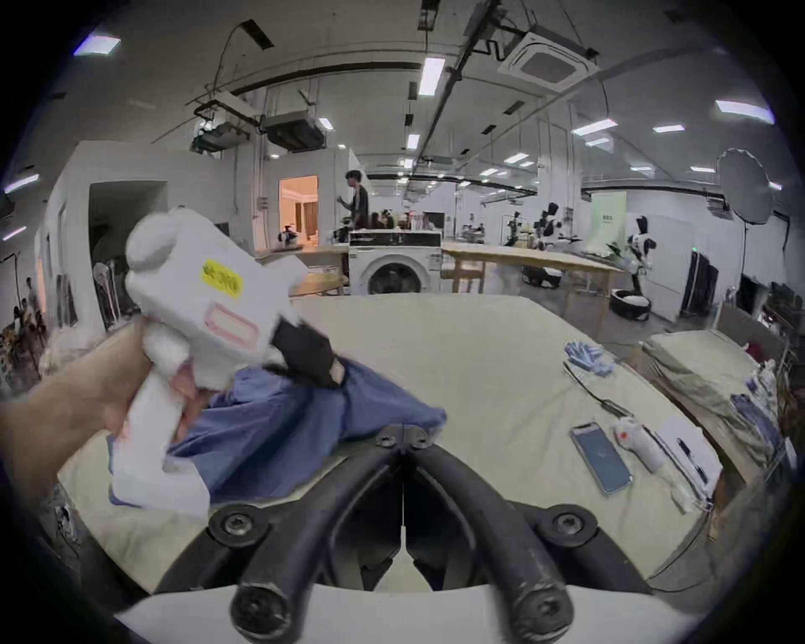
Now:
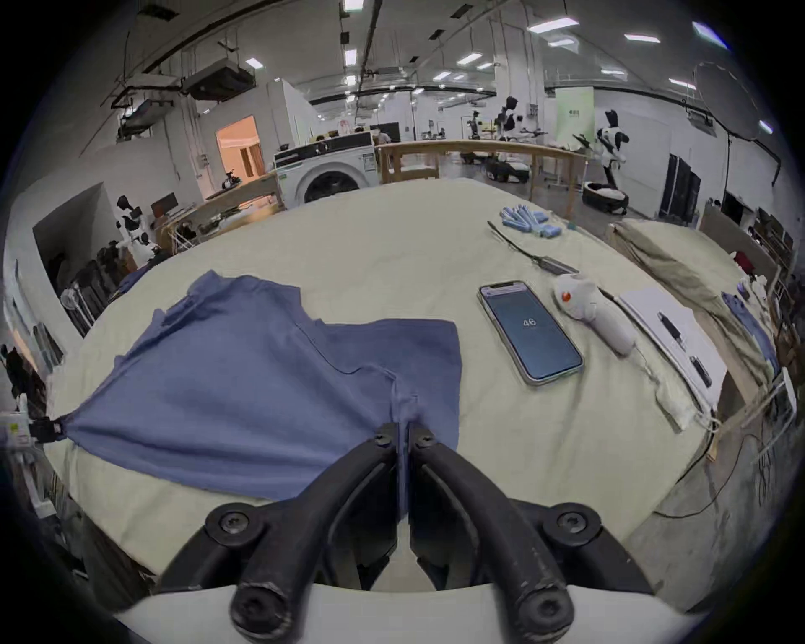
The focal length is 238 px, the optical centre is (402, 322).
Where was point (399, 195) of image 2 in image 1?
[474, 311]
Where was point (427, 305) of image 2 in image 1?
[539, 440]
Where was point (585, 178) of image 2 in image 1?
[612, 285]
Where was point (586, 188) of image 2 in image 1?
[613, 295]
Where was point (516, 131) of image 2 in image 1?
[554, 237]
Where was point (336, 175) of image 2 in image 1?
[401, 266]
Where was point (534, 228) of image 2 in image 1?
[594, 367]
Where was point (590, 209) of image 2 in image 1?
[615, 316]
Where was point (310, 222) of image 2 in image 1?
[400, 325]
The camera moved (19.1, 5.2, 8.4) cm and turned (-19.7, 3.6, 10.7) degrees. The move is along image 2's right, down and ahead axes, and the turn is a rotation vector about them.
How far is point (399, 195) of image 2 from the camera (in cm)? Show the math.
Match in image 1: (474, 311)
Lens distortion: too large to triangulate
Estimated depth ≈ 74.4 cm
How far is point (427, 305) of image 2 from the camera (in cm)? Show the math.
Match in image 1: (539, 440)
Lens distortion: too large to triangulate
Estimated depth ≈ 28.4 cm
